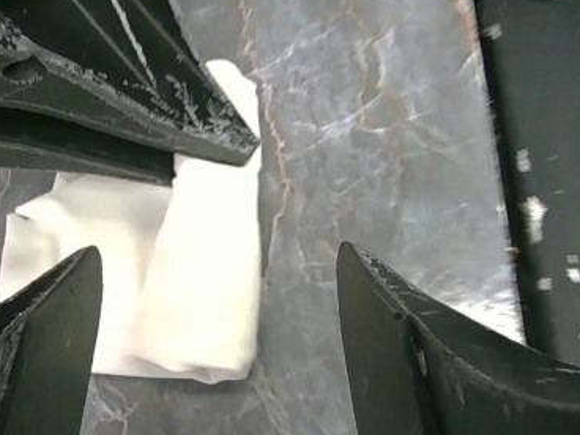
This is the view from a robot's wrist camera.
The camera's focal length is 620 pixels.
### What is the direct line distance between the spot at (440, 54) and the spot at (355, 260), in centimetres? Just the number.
9.9

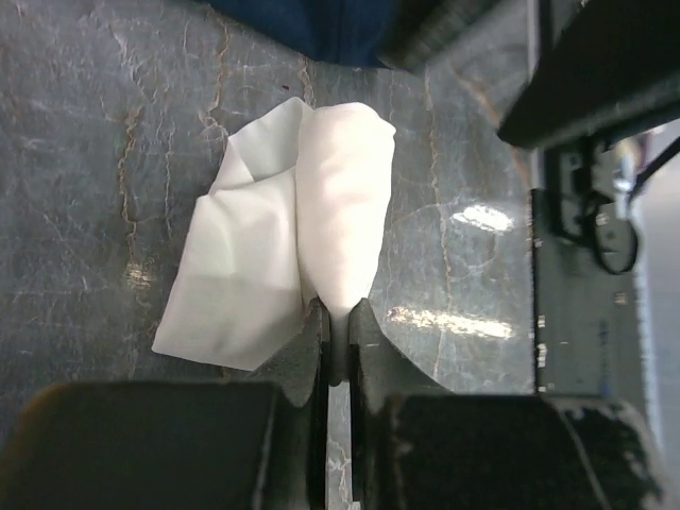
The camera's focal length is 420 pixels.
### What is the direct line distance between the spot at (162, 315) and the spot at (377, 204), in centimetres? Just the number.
7.8

